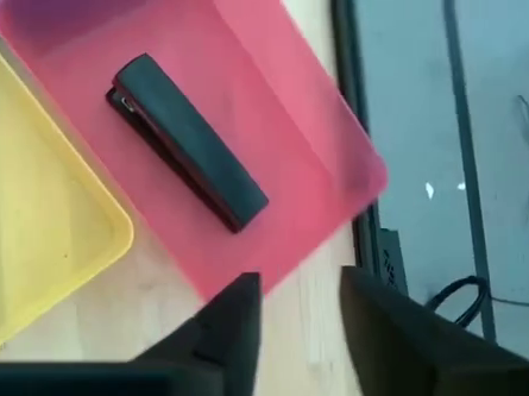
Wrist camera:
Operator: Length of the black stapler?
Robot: Around 141 mm long.
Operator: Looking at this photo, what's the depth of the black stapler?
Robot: It's about 279 mm away.
